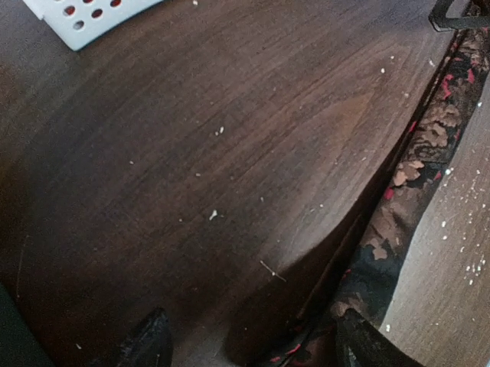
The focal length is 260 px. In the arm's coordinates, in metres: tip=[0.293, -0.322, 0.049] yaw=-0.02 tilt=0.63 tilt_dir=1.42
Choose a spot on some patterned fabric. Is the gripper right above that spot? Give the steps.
Patterned fabric: at (366, 288)
Going straight down, the gripper lands at: (247, 303)
Error right in the image ≈ 0.055 m
Error up in the image ≈ 0.009 m
Image right, in the arm's axes = (cos(yaw), sin(yaw)) = (cos(-0.02), sin(-0.02)) = (1.000, -0.020)
Image up, in the arm's axes = (-sin(yaw), cos(yaw)) = (0.020, 1.000)
Move = error right · image right + error up · image up = 0.055 · (1.000, -0.020) + 0.009 · (0.020, 1.000) = (0.055, 0.008) m
New position = tip + move = (0.293, -0.322) + (0.055, 0.008) = (0.348, -0.314) m
Length of the move = √(0.055² + 0.008²) = 0.056 m
Lined up (within 0.02 m)? 0.056 ≥ 0.02, so no
